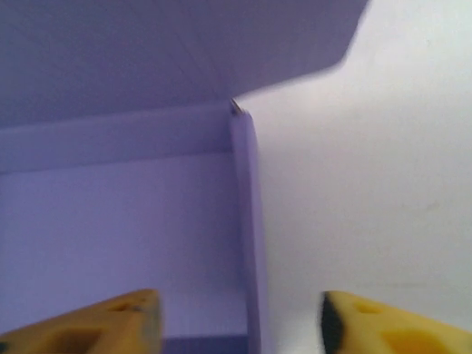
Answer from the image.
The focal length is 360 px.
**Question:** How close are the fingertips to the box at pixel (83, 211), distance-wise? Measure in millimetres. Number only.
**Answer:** 114

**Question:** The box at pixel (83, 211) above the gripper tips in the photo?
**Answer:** yes

